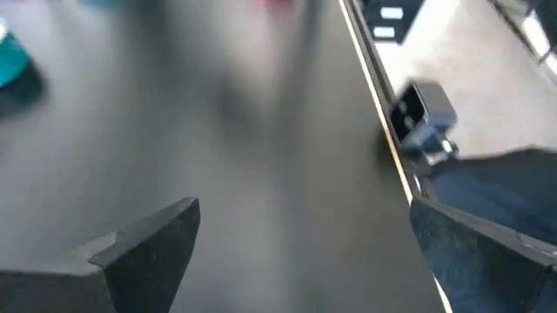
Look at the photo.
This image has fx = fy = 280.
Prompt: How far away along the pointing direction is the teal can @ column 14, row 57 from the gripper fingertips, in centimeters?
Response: Measured along the approach axis, the fingertips are short of the teal can @ column 14, row 57 by 17.7 cm.

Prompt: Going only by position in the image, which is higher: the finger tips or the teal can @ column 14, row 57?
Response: The teal can @ column 14, row 57 is higher in the image.

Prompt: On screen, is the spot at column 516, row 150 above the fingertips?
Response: Yes.

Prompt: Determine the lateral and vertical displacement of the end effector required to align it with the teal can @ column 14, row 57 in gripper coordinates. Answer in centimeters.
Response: To center the teal can @ column 14, row 57 on the tool axis, the gripper moves 25.7 cm left and 5.6 cm up.

